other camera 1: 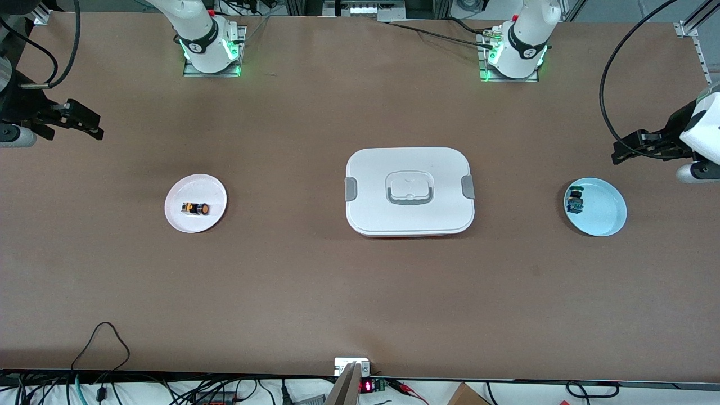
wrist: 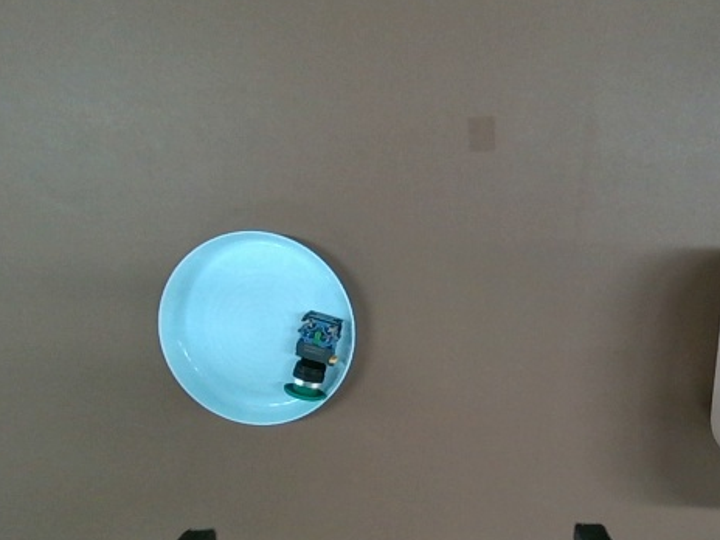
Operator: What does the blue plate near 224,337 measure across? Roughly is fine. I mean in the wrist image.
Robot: 7 inches.
